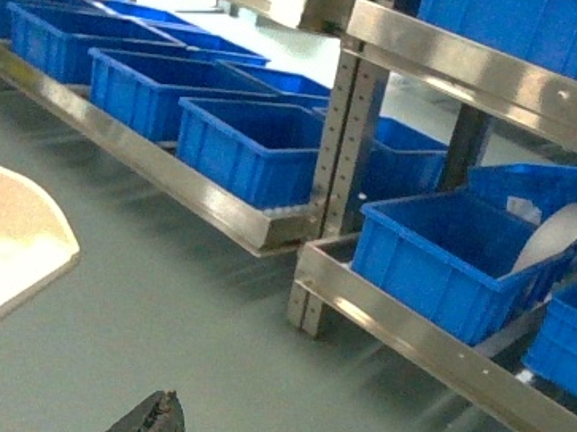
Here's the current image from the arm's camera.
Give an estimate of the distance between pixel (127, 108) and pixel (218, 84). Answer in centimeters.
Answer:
about 52 centimeters
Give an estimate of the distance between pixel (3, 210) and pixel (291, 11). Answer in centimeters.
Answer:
about 114 centimeters
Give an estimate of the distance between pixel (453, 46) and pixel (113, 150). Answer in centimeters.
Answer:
about 119 centimeters
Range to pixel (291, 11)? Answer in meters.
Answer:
about 1.35 meters
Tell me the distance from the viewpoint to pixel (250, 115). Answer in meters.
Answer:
about 1.95 meters
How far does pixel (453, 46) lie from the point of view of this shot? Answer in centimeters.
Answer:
about 110 centimeters
